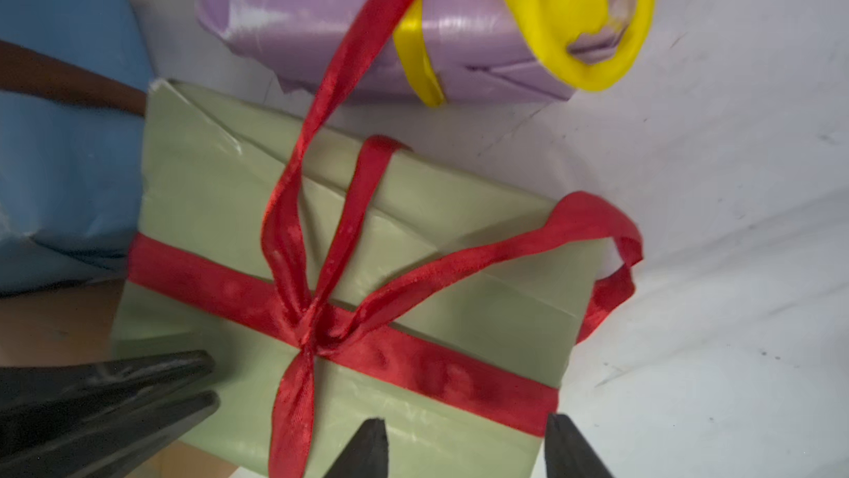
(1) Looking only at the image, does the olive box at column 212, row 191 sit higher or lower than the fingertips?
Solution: Higher.
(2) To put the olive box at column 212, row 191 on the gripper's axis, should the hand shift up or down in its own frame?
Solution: Up.
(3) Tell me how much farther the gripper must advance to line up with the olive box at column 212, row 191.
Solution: 2.3 in.
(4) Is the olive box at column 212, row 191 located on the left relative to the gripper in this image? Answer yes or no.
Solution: Yes.
